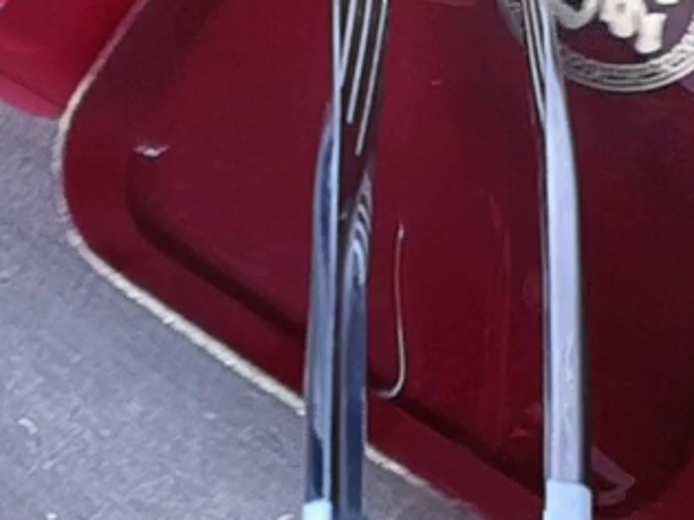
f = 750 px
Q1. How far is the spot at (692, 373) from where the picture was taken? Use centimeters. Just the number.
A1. 15

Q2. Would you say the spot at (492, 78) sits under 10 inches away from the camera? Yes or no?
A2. Yes.

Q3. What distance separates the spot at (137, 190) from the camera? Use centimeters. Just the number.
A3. 17

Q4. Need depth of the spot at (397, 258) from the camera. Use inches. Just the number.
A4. 6

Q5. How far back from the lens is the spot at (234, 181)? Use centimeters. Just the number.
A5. 17

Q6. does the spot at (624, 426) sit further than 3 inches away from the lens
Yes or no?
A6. Yes.

